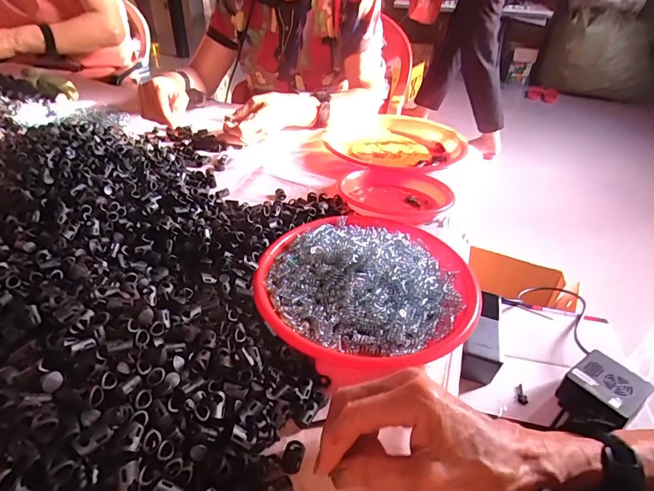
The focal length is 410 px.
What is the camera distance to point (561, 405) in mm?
505

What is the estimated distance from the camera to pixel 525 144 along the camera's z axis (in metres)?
2.325

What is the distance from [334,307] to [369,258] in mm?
68

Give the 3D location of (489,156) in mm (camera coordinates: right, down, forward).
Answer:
(846, -465, 2118)

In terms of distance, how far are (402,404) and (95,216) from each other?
40.0 centimetres

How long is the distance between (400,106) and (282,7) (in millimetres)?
381

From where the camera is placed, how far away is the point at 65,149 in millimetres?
552

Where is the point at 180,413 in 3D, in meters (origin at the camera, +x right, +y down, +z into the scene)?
(-0.101, 0.116, 0.281)

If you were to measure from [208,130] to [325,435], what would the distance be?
69.0cm

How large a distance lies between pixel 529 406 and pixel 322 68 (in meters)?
0.783

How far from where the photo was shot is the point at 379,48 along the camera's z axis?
3.195 ft

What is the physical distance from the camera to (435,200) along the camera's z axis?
0.599 metres

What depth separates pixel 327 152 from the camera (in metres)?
0.723

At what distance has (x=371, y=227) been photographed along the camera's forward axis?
0.501 m

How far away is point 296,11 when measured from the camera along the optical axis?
90.3 cm

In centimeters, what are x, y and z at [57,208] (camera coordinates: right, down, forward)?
(-30.3, -4.2, 45.7)

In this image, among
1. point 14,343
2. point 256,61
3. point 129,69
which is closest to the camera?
point 14,343

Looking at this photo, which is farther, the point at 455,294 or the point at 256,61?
the point at 256,61

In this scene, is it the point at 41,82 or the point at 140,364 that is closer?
the point at 140,364

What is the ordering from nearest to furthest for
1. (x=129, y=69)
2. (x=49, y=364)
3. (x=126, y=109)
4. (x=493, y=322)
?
(x=49, y=364), (x=493, y=322), (x=126, y=109), (x=129, y=69)

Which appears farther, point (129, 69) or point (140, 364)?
point (129, 69)

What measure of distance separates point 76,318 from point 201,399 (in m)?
0.112

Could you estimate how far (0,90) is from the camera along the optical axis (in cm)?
85.2
